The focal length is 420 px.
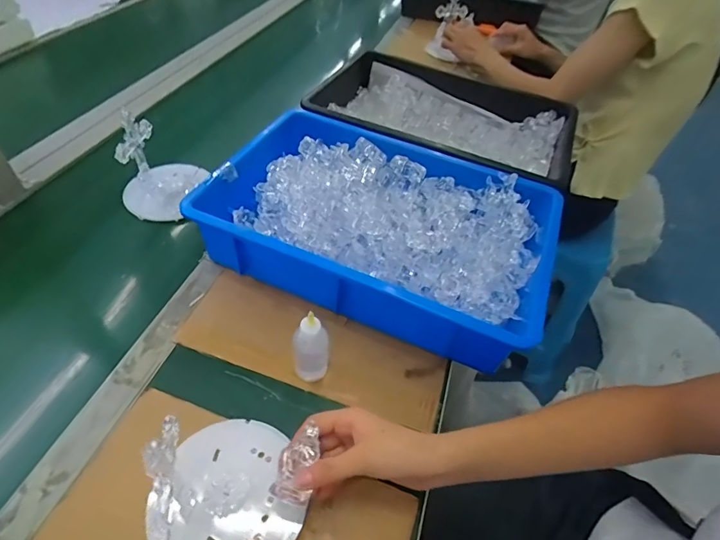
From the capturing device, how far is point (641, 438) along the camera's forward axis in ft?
1.151

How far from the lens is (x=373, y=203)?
20.31 inches

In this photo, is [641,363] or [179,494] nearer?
[179,494]

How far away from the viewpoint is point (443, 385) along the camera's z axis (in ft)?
1.505

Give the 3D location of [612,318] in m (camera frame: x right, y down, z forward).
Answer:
(0.742, 0.142, 1.239)

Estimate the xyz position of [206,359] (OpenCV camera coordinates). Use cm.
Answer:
(-16.5, 9.6, 45.3)

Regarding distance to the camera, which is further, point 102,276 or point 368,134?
point 102,276

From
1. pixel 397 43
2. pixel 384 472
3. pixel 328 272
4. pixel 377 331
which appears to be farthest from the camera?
pixel 397 43

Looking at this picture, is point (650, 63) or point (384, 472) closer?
point (384, 472)

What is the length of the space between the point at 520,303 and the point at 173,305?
15.88 inches

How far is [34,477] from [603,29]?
0.998m

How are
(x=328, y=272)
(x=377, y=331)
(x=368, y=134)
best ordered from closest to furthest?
(x=328, y=272) → (x=377, y=331) → (x=368, y=134)

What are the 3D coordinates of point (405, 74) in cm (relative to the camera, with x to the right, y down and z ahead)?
(8.7, -37.3, 80.8)

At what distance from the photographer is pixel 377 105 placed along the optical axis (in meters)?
0.823

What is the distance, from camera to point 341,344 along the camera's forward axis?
0.477 meters

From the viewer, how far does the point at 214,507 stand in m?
0.358

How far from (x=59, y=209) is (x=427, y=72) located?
674 mm

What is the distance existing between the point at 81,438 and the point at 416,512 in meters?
0.318

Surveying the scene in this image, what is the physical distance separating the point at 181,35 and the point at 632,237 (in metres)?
1.850

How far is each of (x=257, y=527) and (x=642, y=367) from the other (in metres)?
1.263

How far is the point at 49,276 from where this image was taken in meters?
0.758

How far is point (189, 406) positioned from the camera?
0.416 meters

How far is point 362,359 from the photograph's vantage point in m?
0.475
